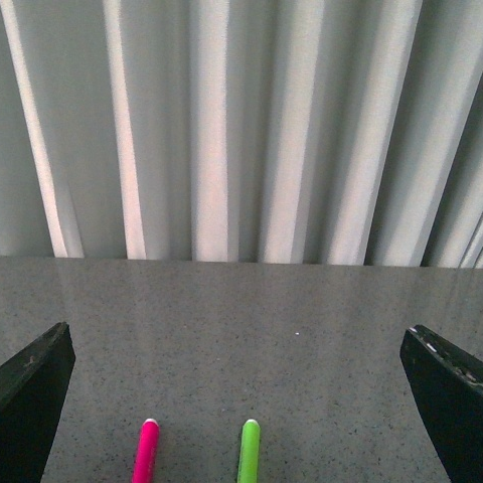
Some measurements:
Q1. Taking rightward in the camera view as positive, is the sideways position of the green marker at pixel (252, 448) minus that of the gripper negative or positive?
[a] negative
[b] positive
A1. [b] positive

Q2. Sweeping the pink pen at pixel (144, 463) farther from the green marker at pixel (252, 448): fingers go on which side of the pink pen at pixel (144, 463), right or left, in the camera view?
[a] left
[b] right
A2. [b] right

